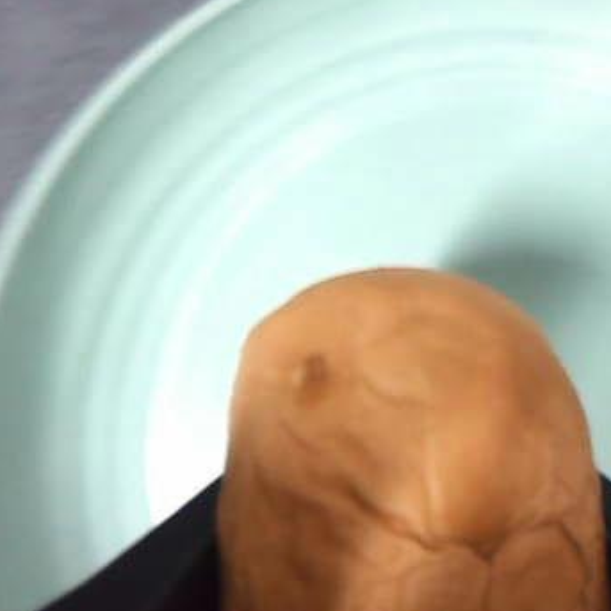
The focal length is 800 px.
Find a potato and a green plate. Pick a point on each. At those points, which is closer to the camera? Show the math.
Potato: at (414, 540), depth ≈ 7.9 cm
Green plate: at (588, 116), depth ≈ 16.3 cm
Compare the depths: 7.9 < 16.3
Closer to the camera: potato
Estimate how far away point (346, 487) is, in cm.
8.2
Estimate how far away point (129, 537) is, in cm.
16.6
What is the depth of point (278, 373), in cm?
9.1
